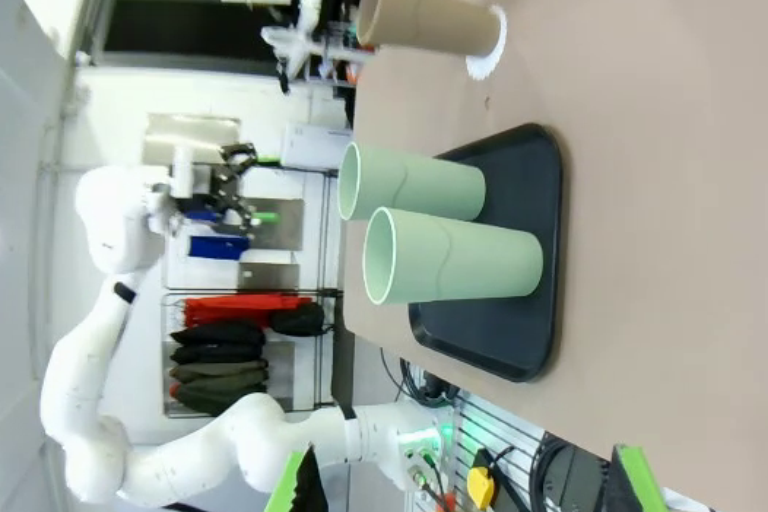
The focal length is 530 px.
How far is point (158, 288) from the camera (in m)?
3.776
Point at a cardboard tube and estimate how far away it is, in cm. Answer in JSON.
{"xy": [409, 15], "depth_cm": 51.4}
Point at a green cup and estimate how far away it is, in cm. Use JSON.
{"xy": [422, 257], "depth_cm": 44.1}
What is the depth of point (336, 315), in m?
4.353
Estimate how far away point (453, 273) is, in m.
0.463
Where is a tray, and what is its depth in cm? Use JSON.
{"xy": [500, 336], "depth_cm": 58.2}
